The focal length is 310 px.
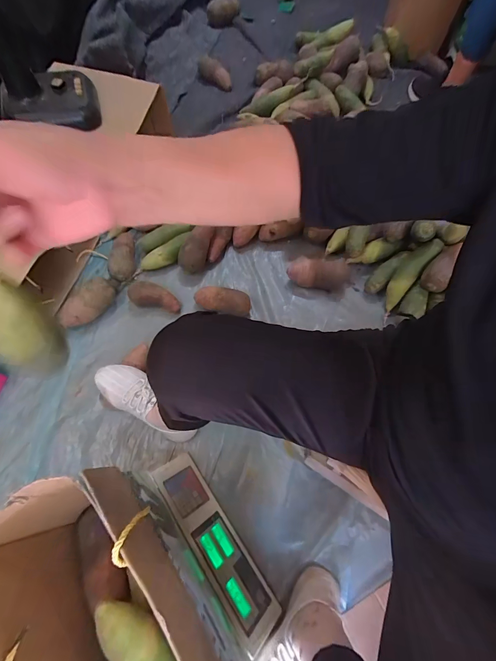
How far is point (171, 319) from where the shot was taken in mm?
802

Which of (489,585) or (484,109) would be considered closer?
(484,109)

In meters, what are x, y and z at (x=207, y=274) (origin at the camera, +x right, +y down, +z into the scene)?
(-0.117, -0.160, 0.888)

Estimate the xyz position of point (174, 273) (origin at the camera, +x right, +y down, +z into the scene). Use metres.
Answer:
(-0.208, -0.161, 0.873)

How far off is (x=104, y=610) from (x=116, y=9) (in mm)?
1777

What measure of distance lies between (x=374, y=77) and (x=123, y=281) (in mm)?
1249

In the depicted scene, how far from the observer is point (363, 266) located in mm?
882

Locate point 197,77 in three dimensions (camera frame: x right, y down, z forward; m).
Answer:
(-0.200, -1.001, 1.218)

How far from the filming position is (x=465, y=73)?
1.104 meters

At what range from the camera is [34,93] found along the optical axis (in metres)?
0.842

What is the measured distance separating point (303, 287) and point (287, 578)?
0.660 meters

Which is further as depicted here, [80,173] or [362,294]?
[362,294]

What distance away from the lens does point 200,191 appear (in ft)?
0.777

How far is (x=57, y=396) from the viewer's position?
0.736 meters

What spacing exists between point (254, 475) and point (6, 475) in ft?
1.773

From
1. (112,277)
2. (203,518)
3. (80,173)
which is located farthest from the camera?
(112,277)

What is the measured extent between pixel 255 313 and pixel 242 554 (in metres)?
0.542

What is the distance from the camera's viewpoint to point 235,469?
68.2cm

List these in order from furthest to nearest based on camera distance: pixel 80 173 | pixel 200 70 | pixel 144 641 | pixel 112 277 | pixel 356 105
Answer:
pixel 200 70 → pixel 356 105 → pixel 112 277 → pixel 144 641 → pixel 80 173

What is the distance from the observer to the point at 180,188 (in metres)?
0.229

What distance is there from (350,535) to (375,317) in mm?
513

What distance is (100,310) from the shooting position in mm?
788

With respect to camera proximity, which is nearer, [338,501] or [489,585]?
[489,585]
